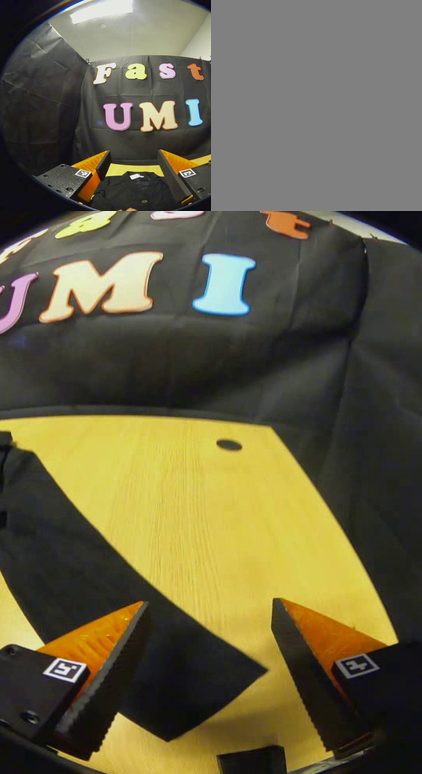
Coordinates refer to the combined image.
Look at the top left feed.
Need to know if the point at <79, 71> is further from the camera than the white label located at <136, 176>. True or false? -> True.
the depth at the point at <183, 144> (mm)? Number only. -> 514
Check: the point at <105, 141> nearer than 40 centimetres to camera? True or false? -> False.
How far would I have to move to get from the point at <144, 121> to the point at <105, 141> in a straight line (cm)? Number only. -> 43.2
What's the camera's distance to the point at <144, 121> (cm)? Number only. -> 72.5
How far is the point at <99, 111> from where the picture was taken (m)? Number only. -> 0.977
